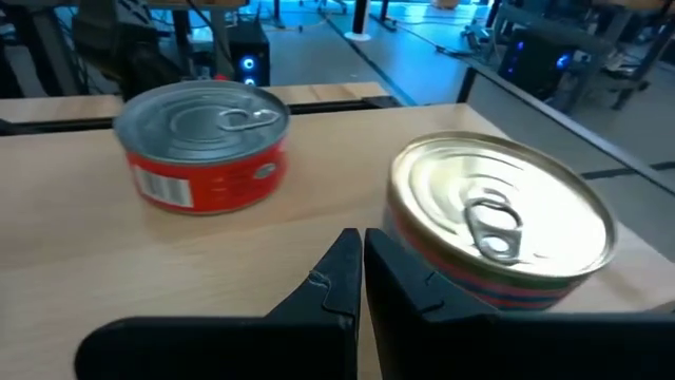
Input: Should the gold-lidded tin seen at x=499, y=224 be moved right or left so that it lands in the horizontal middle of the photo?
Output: left
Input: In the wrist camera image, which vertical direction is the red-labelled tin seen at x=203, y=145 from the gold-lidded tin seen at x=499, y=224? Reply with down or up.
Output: up
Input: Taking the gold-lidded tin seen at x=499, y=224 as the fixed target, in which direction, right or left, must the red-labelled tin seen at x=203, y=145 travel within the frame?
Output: right
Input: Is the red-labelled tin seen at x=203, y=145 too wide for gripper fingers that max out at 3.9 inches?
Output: No.
